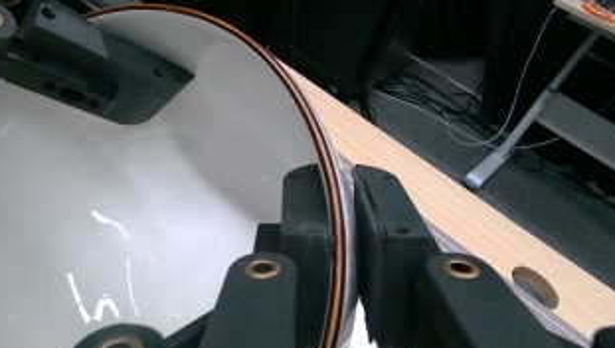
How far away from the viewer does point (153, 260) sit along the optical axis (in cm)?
13.7

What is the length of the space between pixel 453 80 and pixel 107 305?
2353mm

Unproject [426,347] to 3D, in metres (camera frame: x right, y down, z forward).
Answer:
(0.018, 0.026, 0.066)

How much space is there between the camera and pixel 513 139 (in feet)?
6.258

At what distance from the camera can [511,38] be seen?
1930mm

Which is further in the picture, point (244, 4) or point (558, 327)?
point (244, 4)

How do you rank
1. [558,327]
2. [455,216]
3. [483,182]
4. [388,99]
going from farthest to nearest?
[388,99]
[483,182]
[455,216]
[558,327]

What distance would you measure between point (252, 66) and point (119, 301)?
0.092 metres

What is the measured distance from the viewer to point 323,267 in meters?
0.069

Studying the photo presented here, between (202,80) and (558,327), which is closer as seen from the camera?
(202,80)

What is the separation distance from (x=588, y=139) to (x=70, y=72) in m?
2.027

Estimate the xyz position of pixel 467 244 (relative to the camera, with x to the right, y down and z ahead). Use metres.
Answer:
(0.164, 0.072, 0.443)

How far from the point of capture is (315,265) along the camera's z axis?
0.069 meters

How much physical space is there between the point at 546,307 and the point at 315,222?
0.424 meters

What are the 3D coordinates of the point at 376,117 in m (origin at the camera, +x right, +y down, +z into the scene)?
(0.308, -0.252, 1.926)

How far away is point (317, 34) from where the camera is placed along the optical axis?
172.2cm

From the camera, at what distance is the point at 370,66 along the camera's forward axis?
1.725 metres

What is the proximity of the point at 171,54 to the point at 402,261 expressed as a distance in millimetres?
71

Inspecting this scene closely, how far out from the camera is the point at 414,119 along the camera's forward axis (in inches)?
80.01

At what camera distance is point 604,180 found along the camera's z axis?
203.1cm

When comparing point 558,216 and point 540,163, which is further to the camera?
point 540,163

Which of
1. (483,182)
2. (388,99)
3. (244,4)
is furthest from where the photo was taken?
(388,99)

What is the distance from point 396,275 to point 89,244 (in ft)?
0.360
